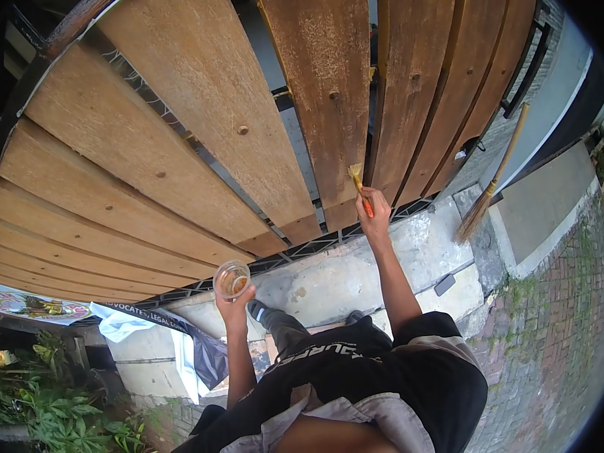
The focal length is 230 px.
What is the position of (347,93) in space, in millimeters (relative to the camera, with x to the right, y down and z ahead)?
(81, -227, 344)

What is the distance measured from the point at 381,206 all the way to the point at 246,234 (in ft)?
1.455

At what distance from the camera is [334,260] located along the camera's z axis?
4.666 ft

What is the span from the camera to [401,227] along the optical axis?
4.599ft

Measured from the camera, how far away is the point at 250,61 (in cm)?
23.6

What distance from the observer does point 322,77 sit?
0.980 ft

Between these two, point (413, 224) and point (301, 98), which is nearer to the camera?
point (301, 98)

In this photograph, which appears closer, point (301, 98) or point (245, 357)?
point (301, 98)

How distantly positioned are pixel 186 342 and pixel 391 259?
62.21 inches

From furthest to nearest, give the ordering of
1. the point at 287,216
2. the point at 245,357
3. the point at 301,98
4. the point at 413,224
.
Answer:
the point at 413,224 → the point at 287,216 → the point at 245,357 → the point at 301,98

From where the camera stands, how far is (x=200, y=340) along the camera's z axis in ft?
4.579

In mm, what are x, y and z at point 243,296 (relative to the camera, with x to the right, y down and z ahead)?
(-123, 149, 467)

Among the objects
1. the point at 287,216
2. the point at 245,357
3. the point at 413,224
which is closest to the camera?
the point at 245,357

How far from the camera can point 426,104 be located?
416 millimetres

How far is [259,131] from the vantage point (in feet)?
1.204

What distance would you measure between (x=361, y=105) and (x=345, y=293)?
118.5 centimetres

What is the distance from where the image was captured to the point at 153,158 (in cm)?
31.8

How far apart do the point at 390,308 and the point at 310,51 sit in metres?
0.493

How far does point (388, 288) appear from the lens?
467mm

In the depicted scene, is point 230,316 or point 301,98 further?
point 230,316

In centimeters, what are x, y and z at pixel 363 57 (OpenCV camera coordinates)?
(9.9, -25.7, 27.7)

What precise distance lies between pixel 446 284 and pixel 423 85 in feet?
4.490

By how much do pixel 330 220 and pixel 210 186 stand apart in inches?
21.89
